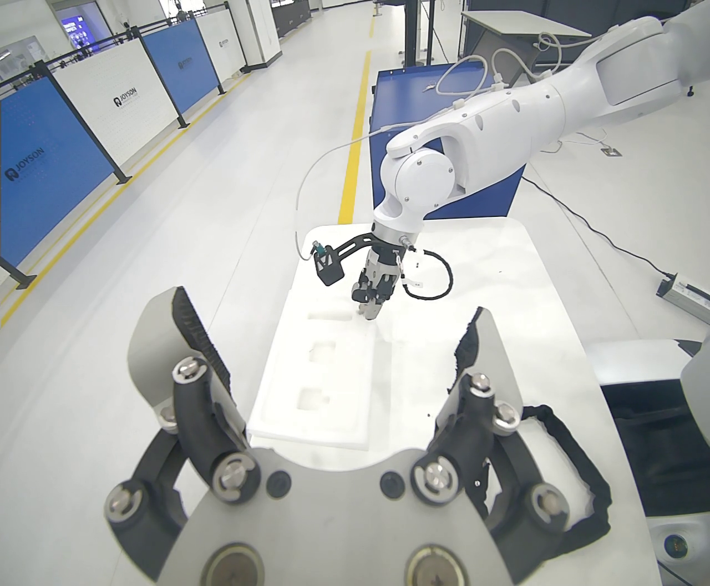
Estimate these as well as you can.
1. Say which is more distant from the camera: the surface at column 422, row 154 or the surface at column 531, row 197.
The surface at column 531, row 197.
2. How far back from the lens is the surface at column 107, row 350?
Approximately 1.38 metres.
3. Check whether the distance from the camera to the surface at column 291, row 300 exceeds 1.3 metres.
Nope.
4. Range to the surface at column 121, row 182?
Approximately 2.77 metres.
